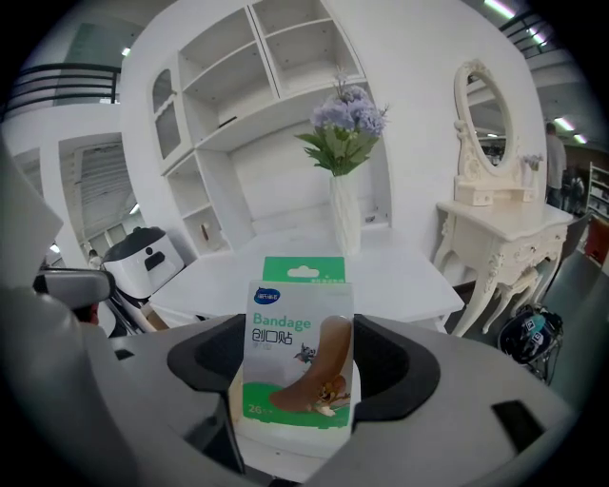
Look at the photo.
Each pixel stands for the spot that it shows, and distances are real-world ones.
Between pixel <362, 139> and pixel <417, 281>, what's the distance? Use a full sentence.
The segment joining pixel <362, 139> and pixel <417, 281> has a length of 290 millimeters.
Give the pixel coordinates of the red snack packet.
The camera can't see the red snack packet from here.
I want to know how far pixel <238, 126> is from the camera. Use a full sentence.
From where the picture was taken, pixel <238, 126> is about 434 millimeters away.
